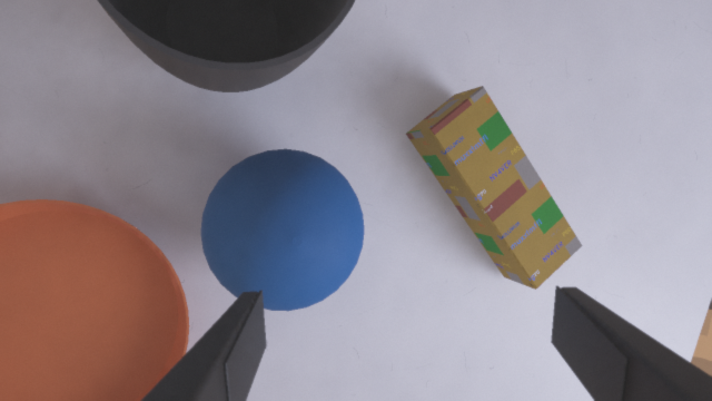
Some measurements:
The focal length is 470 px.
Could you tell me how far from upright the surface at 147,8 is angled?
12°
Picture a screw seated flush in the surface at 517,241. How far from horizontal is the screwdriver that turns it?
90°
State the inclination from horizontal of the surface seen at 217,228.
55°
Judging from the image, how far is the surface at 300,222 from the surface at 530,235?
12.8 cm
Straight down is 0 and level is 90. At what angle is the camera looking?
17°
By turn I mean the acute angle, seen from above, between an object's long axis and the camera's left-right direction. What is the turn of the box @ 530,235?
53°
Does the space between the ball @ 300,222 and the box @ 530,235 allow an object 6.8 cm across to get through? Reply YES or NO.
NO
